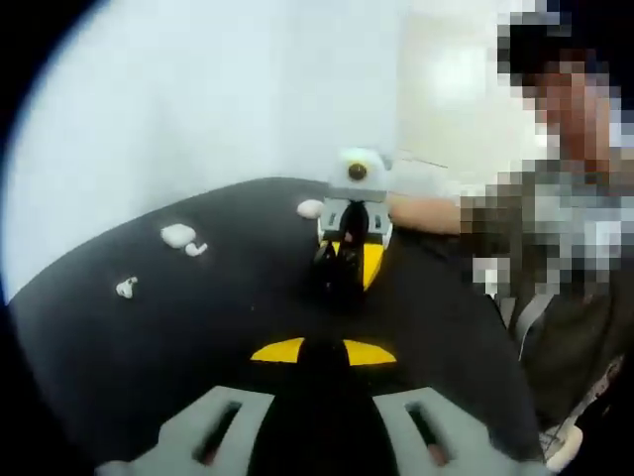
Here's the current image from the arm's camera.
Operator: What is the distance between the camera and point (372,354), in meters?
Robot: About 0.087 m.
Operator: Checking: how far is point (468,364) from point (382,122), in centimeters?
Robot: ~82.0 cm
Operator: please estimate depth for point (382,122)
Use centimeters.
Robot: Roughly 69.3 cm from the viewpoint.
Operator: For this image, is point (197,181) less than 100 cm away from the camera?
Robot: yes
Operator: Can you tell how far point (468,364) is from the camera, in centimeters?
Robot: I'd estimate 11.7 cm.
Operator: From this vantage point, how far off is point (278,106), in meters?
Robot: Estimated at 0.790 m.
